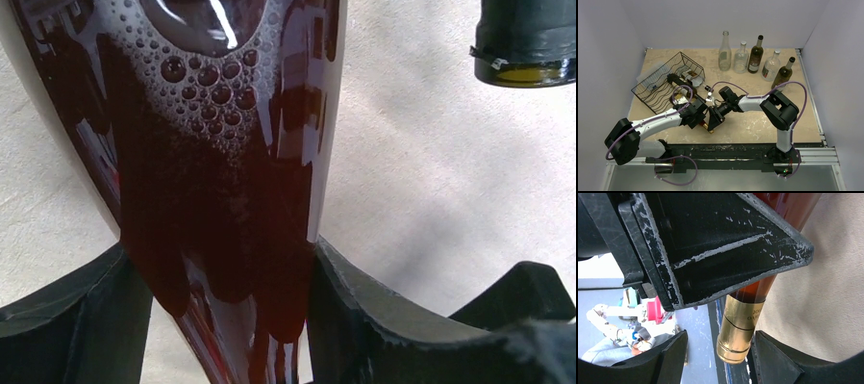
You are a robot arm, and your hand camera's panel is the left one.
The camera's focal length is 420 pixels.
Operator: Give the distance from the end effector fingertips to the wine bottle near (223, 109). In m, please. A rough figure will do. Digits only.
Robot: 0.08
